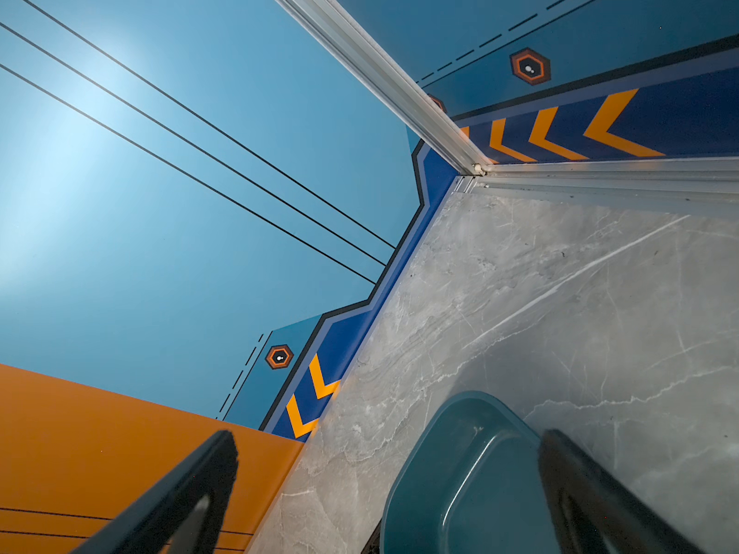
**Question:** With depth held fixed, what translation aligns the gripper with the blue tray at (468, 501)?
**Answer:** 7.6 cm to the right and 21.4 cm down

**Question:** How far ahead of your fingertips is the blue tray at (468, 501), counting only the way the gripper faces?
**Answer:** 9.9 cm

